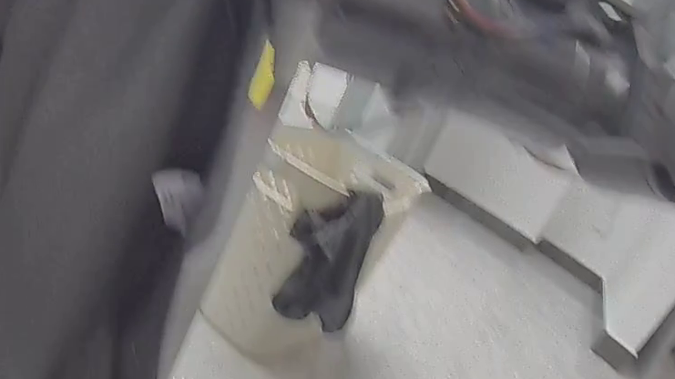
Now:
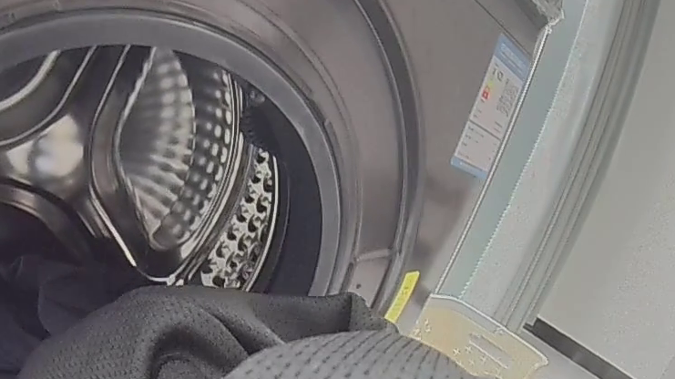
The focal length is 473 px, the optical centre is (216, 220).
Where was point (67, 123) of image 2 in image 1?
out of view
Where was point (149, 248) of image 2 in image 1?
hidden
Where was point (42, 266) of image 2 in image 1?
out of view
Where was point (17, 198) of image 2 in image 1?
out of view
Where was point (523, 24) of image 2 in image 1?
out of view
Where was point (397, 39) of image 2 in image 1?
out of view
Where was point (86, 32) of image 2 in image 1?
out of view
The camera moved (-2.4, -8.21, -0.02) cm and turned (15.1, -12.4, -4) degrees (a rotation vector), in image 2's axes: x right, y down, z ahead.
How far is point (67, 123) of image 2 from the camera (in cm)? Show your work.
Same point in image 1: out of view, so can't triangulate
Depth by eye ≈ 47.6 cm
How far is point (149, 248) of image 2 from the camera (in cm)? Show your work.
Same point in image 1: hidden, so can't triangulate
Depth by eye ≈ 61.2 cm
